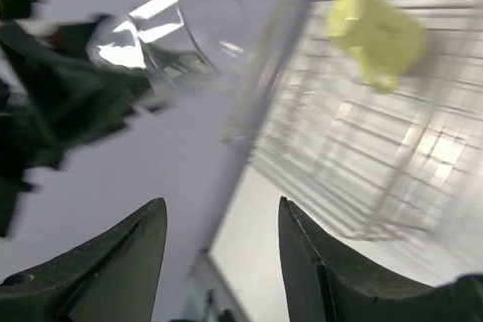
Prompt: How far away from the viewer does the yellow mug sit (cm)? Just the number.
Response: 46.5

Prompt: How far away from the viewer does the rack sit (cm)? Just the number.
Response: 53.3

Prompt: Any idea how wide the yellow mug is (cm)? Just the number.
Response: 7.7

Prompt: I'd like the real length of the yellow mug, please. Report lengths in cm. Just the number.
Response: 12.6

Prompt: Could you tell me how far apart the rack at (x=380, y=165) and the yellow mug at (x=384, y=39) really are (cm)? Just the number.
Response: 16.8

